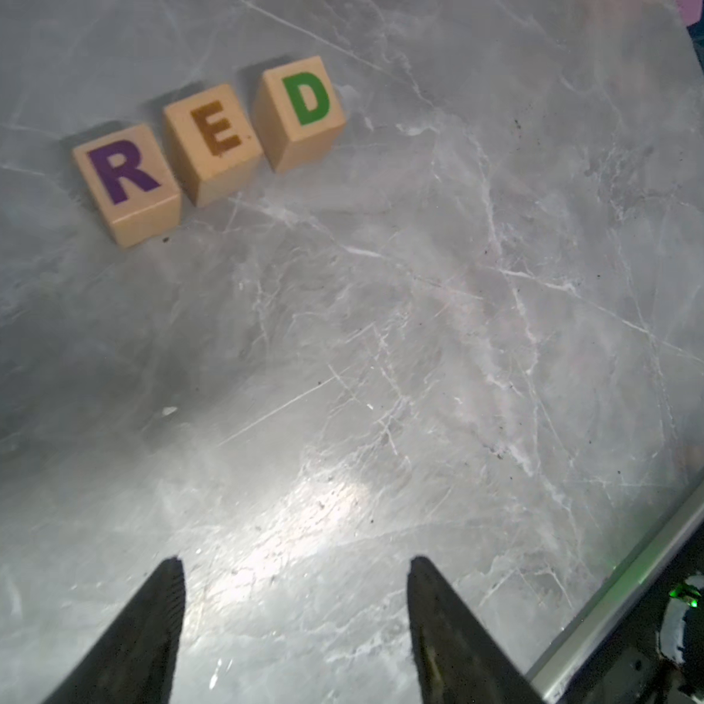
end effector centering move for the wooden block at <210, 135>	Left by 4 centimeters, up by 9 centimeters.
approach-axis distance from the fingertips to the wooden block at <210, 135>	12 centimeters.
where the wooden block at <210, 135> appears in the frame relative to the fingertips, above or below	Above.
